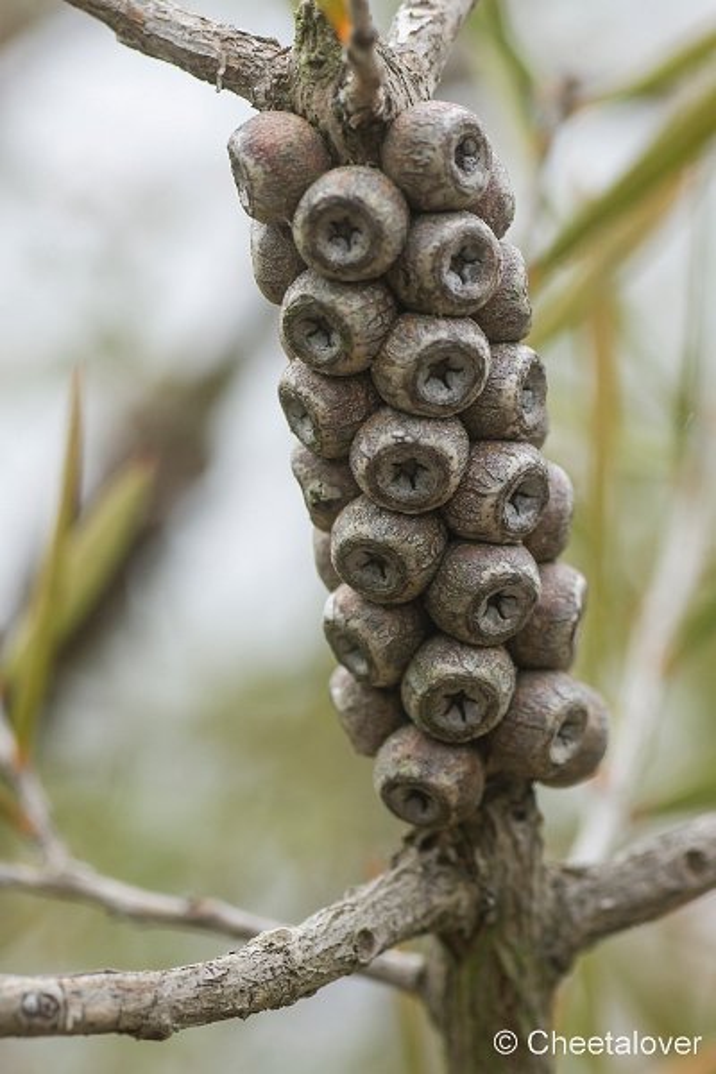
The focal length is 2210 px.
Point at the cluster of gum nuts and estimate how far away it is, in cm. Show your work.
Position in the image: (423, 460)
Opposite edges: (305, 122), (477, 804)
Size in the image = √((477 - 305)² + (804 - 122)²) = 703 px
Real size ≈ 4.4 cm
Depth = focal length × real size / size in the image = 2210 × 4.4 / 703 = 13.8 cm
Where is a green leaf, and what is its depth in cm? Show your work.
Position in the image: (47, 589)
Opposite edges: (22, 750), (76, 375)
Size in the image = √((76 - 22)² + (750 - 375)²) = 379 px
Real size ≈ 3.0 cm
Depth = focal length × real size / size in the image = 2210 × 3.0 / 379 = 17.5 cm
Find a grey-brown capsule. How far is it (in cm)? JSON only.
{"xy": [432, 364], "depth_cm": 13.5}
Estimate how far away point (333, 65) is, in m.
0.13
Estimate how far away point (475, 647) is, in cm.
14.3
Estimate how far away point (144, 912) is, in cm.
16.2
